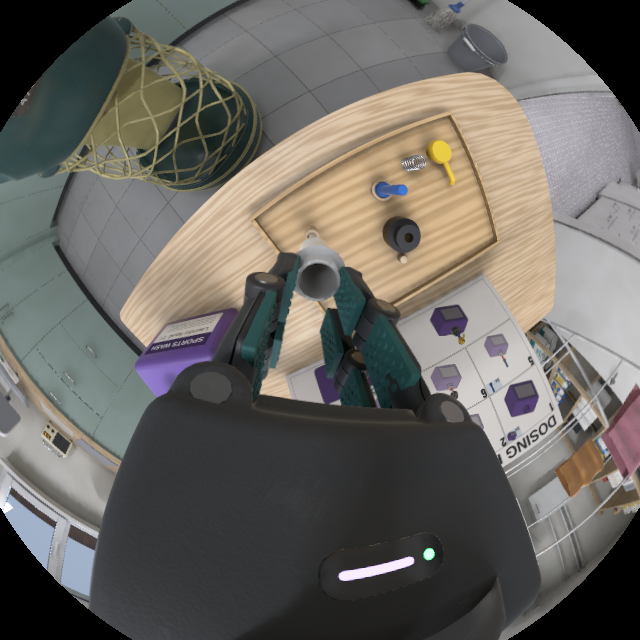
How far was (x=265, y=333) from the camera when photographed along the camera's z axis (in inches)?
2.39

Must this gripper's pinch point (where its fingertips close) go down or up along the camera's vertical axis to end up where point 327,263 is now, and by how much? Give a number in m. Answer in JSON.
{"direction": "up", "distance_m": 0.026}

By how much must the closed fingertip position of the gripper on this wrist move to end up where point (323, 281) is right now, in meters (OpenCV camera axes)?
(0.007, -0.020, 0.023)

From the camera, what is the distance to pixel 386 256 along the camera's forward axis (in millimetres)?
303

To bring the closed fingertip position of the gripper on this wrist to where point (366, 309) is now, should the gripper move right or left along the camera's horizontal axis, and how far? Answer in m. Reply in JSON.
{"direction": "right", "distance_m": 0.025}

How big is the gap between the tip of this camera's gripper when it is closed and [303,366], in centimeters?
30.0

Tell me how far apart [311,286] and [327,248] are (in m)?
0.028

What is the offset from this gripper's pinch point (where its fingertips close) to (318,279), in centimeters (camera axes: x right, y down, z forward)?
(0.4, -2.3, 2.9)

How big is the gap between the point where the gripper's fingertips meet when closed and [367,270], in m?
0.209

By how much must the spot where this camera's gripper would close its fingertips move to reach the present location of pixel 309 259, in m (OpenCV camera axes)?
(-0.001, -0.028, -0.005)

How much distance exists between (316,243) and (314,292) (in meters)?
0.043

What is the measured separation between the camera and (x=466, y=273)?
326 mm

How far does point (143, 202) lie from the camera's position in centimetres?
84.2

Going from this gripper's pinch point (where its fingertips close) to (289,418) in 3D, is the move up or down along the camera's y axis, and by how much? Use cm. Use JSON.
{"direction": "down", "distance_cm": 2.3}

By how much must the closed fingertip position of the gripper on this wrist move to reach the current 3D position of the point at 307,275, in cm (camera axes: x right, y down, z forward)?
(-0.4, -2.6, 3.1)

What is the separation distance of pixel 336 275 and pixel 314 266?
0.062 metres

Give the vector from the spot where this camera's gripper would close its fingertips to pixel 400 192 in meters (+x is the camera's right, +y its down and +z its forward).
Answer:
(0.086, -0.123, 0.062)

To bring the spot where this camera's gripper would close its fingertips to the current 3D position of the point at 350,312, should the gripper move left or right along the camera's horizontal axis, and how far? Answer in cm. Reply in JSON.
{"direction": "right", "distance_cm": 1.9}

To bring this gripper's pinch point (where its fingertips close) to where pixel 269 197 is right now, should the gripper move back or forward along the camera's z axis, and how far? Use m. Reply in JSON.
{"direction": "forward", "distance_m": 0.129}

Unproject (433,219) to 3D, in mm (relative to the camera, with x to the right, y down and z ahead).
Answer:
(165, -146, 273)
